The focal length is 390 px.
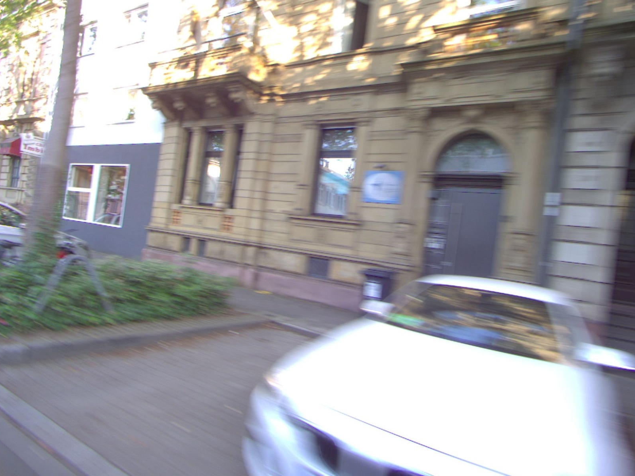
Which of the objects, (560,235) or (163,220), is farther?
(163,220)

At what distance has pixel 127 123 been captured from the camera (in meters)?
14.3

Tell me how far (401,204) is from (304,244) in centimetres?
272

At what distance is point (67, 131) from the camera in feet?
16.7

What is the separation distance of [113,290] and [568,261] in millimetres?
7120

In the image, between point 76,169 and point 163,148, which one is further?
point 76,169

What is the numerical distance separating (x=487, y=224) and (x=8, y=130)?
72.9 ft

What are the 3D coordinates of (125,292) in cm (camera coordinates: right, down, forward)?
(-275, 76, 572)

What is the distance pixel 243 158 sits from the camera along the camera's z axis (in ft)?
35.2

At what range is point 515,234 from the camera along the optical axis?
685 cm

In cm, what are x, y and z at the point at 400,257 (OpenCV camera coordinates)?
(169, 38, 795)

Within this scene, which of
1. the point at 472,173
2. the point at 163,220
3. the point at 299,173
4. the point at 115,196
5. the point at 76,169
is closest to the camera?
the point at 472,173

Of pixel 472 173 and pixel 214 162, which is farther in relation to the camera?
pixel 214 162

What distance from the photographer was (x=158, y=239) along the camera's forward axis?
12409mm

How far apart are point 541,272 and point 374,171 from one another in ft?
12.9

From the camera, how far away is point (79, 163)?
15.9m

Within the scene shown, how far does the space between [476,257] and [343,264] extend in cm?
289

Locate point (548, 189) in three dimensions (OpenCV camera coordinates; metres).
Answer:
(4.16, -0.84, 6.91)

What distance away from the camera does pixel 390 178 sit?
8.62m

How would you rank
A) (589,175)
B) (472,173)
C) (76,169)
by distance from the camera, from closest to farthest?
(589,175) < (472,173) < (76,169)

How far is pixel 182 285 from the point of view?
6638mm

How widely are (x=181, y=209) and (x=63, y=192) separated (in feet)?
23.2

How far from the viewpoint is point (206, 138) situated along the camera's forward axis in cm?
1230
